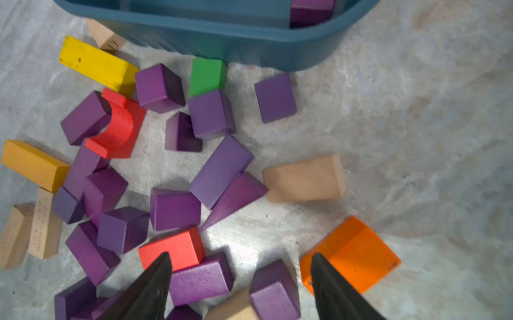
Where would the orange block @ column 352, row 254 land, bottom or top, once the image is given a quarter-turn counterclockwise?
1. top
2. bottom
1
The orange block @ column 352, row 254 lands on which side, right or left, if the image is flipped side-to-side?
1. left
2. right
1
